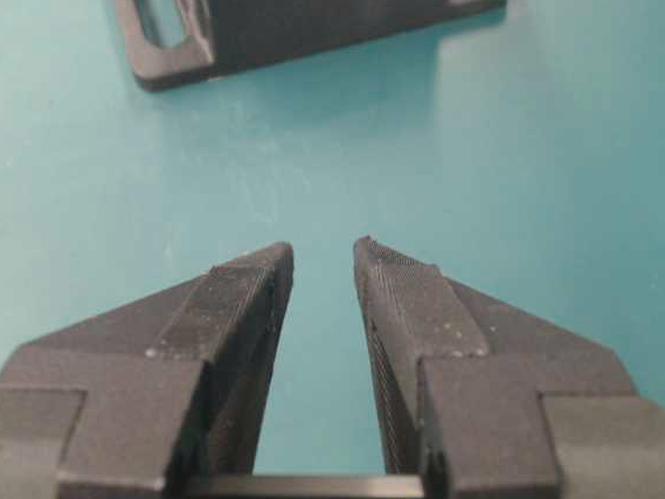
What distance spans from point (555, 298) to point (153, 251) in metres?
0.15

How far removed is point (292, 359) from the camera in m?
0.27

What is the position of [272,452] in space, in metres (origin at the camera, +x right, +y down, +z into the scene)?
(-0.020, 0.068, 0.253)

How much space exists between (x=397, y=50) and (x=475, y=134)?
0.06 m

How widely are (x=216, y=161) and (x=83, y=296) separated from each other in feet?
0.25

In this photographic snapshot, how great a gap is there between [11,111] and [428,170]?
7.06 inches

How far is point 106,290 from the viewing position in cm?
28.0

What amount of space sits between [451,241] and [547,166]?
2.16 inches

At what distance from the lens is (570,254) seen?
11.56 inches

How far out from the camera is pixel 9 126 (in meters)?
0.32

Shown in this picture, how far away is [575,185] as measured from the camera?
1.012ft

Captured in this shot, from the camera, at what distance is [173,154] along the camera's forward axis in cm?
31.4

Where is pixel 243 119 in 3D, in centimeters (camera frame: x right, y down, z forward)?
(-3.8, -5.6, 32.5)

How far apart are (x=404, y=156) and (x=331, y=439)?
123 mm

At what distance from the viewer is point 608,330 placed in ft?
0.92

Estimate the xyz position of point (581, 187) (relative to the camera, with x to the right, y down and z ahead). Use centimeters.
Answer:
(10.1, -2.5, 30.8)

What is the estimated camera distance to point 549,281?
0.946 feet

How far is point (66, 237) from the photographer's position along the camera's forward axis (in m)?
0.29
